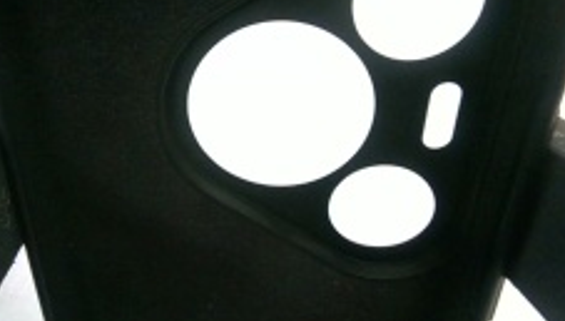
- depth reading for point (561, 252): 8 cm
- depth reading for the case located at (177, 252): 8 cm
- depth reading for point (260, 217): 8 cm
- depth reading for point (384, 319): 9 cm
